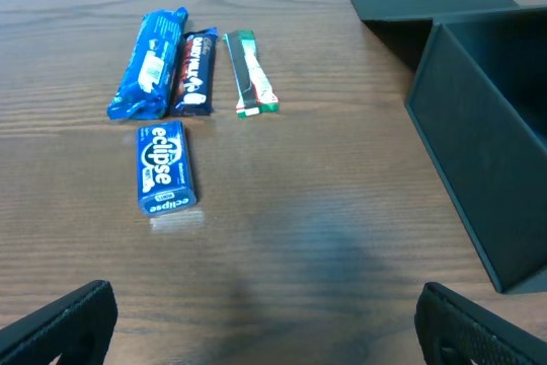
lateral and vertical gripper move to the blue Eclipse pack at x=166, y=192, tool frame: left: 2.7 in and down: 1.4 in
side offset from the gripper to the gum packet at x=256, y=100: left: 0.2 in
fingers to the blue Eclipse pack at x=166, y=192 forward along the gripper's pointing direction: 5.4 in
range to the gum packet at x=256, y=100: 12.0 in
